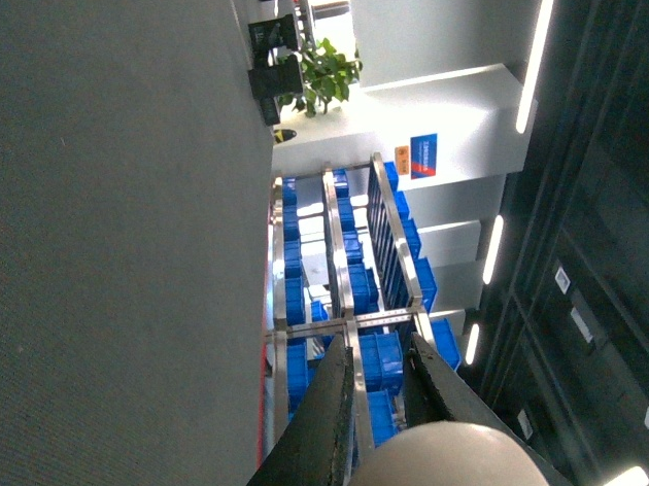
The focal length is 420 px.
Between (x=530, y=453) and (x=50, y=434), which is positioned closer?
(x=530, y=453)

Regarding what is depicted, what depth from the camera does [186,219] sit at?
0.521 metres

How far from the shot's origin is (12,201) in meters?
0.246

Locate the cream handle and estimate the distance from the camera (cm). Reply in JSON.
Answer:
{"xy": [449, 460], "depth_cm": 7.1}

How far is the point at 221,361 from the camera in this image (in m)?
0.567

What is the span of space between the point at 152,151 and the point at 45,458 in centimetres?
30.9

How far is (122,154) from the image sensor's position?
382mm

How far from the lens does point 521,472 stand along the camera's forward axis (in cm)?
5.7

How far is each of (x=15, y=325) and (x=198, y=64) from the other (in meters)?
0.547

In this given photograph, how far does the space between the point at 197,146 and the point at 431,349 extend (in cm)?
57.3

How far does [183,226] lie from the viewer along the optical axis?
1.657ft

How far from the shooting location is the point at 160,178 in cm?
45.8

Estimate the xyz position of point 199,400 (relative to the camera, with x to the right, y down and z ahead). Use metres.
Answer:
(-0.143, 0.180, 0.469)

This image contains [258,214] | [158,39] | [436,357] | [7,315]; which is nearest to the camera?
[436,357]

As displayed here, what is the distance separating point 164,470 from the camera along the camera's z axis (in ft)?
1.203

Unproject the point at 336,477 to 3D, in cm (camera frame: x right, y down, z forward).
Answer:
(0.2, 3.9, 6.8)

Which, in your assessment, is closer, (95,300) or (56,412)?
(56,412)

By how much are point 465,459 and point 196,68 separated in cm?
69.9
